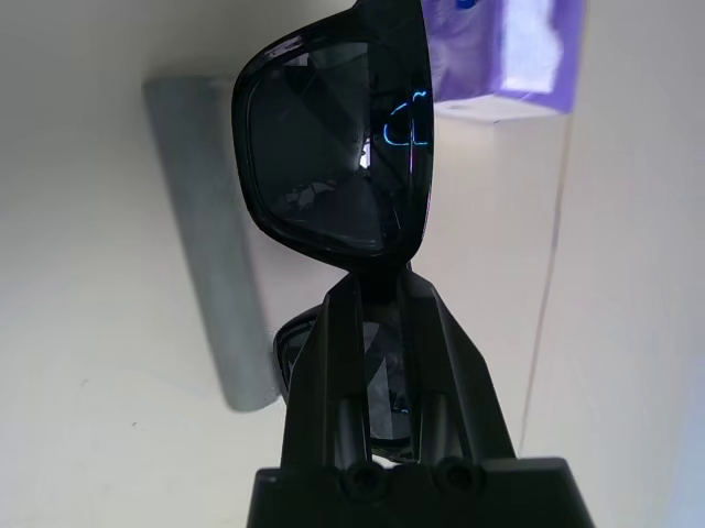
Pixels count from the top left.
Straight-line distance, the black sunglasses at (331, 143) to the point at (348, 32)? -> Best guess: 2.8 cm.
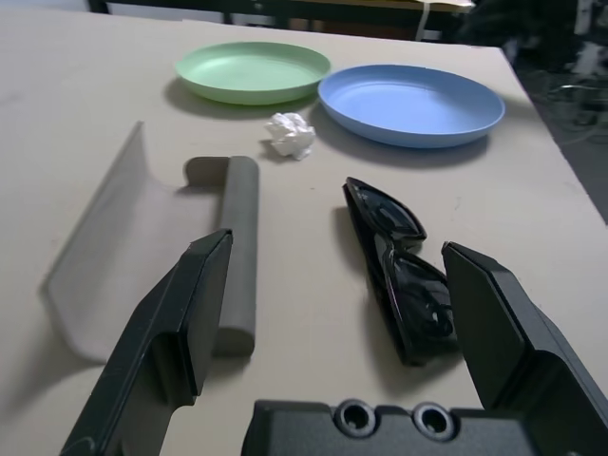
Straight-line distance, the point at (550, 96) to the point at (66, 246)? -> Best guess: 268.0 cm.
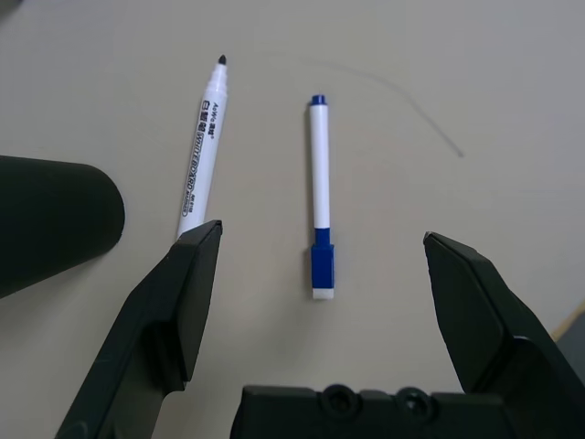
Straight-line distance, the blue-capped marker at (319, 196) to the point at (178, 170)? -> Best guess: 8.9 cm.
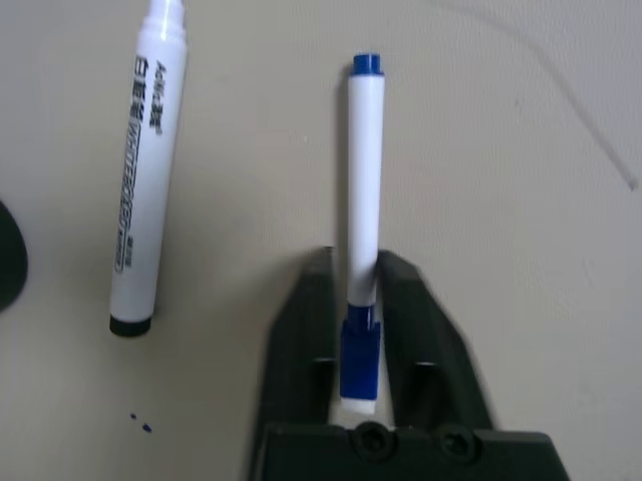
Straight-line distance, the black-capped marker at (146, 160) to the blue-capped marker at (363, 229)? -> Best guess: 7.2 cm.
